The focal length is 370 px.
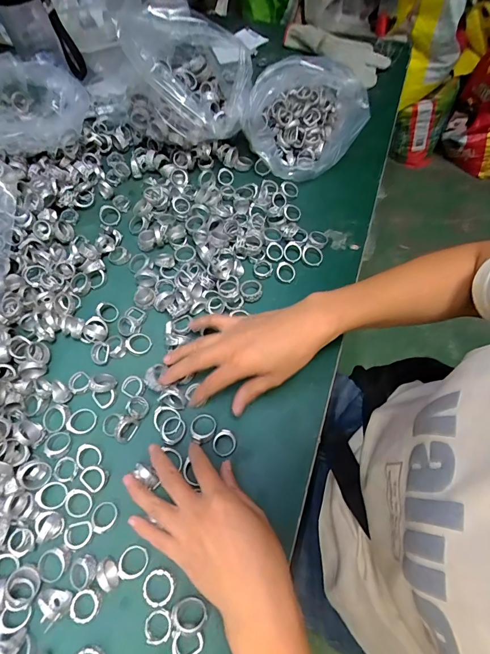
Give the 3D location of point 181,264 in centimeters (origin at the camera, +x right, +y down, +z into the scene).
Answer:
(-7.9, -7.7, 45.3)

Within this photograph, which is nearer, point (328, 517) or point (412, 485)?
point (412, 485)

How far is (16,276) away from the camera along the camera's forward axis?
43.5 cm

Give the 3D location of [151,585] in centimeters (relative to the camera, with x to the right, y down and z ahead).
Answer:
(-7.9, 21.9, 31.1)

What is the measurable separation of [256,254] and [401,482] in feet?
0.94

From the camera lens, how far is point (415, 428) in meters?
0.28

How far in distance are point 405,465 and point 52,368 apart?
0.36 meters

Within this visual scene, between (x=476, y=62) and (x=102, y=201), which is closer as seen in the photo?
(x=102, y=201)

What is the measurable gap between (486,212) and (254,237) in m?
1.47

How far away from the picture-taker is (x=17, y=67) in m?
0.46

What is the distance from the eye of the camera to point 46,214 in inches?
17.78

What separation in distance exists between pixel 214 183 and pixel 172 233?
0.10m

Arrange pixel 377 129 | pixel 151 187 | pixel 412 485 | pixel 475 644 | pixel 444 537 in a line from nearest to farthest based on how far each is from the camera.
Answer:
1. pixel 475 644
2. pixel 444 537
3. pixel 412 485
4. pixel 151 187
5. pixel 377 129

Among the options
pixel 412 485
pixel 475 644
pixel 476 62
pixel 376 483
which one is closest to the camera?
pixel 475 644

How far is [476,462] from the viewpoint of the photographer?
222mm

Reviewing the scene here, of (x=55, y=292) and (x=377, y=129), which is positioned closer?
(x=55, y=292)

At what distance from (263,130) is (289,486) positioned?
1.454 ft

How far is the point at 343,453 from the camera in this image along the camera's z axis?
0.44m

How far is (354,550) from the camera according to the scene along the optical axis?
0.37 metres

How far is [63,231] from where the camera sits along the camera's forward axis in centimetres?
46.4

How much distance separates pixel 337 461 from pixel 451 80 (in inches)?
65.66

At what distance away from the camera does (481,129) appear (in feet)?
4.67

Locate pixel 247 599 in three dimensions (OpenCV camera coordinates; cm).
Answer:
(0.2, 18.0, 24.3)
